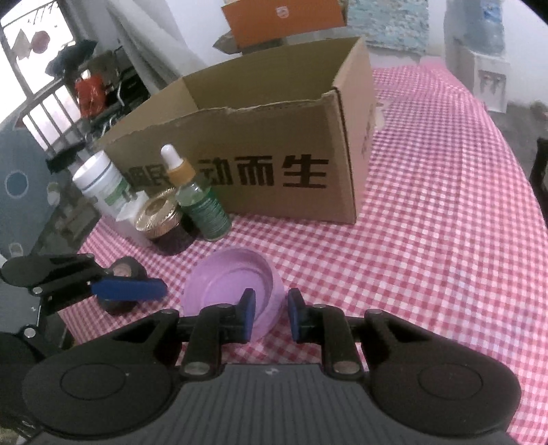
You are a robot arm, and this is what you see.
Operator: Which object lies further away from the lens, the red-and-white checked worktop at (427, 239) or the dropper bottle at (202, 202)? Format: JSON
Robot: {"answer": "dropper bottle"}
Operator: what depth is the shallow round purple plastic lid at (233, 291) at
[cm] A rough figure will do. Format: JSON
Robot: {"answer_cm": 17}
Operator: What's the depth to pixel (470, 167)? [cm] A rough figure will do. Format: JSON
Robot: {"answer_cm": 19}
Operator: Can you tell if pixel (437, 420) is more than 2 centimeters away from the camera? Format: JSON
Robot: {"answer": true}
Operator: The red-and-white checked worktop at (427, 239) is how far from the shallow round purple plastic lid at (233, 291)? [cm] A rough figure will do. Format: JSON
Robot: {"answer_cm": 15}
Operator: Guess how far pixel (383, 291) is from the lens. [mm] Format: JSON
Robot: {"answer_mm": 155}
